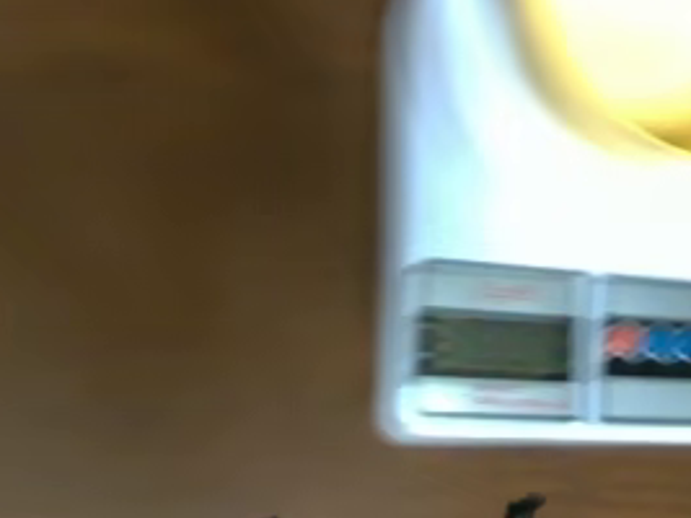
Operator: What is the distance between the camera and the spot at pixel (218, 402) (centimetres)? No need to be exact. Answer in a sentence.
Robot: In camera coordinates, the spot at pixel (218, 402) has a depth of 29cm.
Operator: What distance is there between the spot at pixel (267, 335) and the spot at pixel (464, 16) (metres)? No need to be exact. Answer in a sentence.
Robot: The straight-line distance between the spot at pixel (267, 335) and the spot at pixel (464, 16) is 0.13m.
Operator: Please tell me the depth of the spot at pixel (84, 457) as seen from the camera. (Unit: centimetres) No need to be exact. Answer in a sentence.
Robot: The range from the camera to the spot at pixel (84, 457) is 28cm.
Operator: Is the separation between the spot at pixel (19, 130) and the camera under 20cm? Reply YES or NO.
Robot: NO
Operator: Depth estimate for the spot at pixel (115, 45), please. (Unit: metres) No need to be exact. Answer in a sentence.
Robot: The spot at pixel (115, 45) has a depth from the camera of 0.31m.
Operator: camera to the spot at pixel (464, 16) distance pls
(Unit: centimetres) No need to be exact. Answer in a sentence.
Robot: The estimated depth of the spot at pixel (464, 16) from the camera is 30cm.
